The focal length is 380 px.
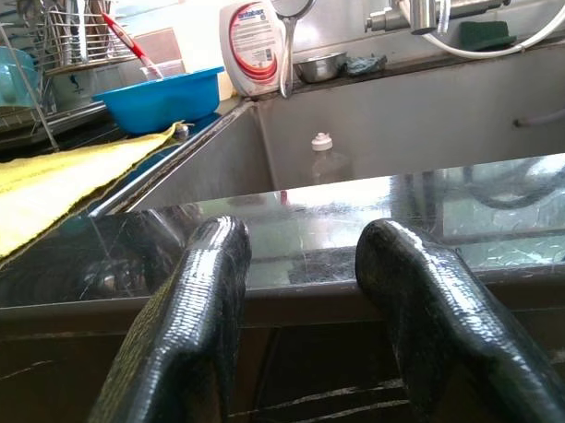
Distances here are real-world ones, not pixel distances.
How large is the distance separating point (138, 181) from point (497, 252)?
0.246 metres

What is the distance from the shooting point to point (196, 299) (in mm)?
62

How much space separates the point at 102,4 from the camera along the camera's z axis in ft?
1.805

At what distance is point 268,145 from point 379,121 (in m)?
0.177

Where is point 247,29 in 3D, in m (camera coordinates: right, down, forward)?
(-0.050, -0.264, 0.536)

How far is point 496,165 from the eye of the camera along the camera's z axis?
159mm

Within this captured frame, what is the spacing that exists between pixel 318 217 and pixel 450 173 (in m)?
0.062

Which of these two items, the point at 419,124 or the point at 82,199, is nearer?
the point at 82,199

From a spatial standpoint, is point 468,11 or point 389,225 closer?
point 389,225

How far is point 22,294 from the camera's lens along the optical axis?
15.2cm

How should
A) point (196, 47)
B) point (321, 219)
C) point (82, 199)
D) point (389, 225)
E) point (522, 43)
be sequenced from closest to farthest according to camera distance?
1. point (389, 225)
2. point (321, 219)
3. point (82, 199)
4. point (522, 43)
5. point (196, 47)

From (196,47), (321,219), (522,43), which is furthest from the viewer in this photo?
(196,47)

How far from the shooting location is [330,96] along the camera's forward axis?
0.554m

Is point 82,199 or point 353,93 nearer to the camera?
point 82,199

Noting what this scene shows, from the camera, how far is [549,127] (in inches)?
20.91

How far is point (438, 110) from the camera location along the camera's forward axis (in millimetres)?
541

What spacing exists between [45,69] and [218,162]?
0.294 m

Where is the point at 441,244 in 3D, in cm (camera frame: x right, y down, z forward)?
(3.1, 0.7, 7.3)

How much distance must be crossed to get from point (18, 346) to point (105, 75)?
55.9 centimetres

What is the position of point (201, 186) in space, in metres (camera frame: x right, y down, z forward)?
(-0.078, -0.025, 0.361)

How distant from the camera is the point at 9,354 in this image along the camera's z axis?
150mm

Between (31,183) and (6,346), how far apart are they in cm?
21.1

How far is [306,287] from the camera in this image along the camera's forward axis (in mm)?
113
